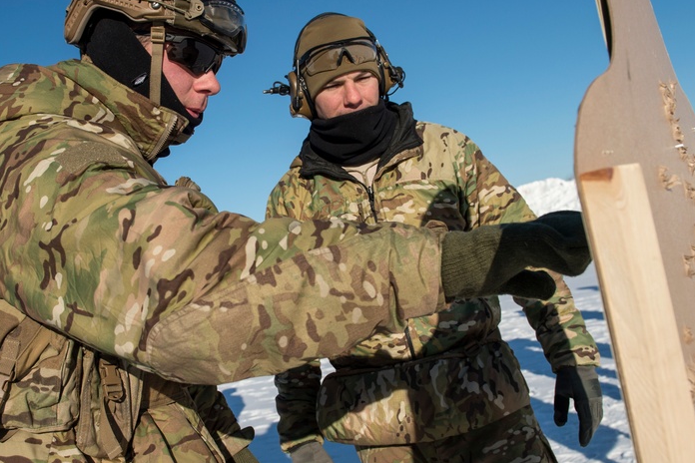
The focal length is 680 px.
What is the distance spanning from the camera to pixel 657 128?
99cm

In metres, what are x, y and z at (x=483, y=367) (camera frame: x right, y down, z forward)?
(0.43, 0.43, 2.15)

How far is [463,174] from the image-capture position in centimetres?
238

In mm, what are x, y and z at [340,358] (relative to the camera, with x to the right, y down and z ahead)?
(-26, 443, 2351)

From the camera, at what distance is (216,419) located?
2063 millimetres

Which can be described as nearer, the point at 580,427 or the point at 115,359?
the point at 115,359

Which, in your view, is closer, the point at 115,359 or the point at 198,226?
the point at 198,226

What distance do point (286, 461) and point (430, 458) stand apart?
3588 millimetres

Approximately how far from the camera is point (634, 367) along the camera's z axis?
0.76 metres

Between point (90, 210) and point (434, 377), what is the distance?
1.38 meters

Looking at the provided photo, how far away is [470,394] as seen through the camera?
2097mm

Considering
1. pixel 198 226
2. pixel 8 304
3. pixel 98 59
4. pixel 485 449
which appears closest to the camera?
pixel 198 226

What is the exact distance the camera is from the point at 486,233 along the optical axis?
3.58 ft

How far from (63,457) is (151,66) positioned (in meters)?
0.91

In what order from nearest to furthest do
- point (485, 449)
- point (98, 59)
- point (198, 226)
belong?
point (198, 226), point (98, 59), point (485, 449)

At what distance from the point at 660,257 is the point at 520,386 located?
1.50 metres

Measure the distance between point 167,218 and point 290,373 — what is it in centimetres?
164

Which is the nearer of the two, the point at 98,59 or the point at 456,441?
the point at 98,59

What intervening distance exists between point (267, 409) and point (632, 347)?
6915 millimetres

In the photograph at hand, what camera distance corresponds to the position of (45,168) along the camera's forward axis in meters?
1.11

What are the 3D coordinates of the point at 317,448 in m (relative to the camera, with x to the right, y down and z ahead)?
(-0.11, 0.79, 2.45)

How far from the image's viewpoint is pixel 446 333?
7.14 ft

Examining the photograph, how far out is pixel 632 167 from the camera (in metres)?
0.78
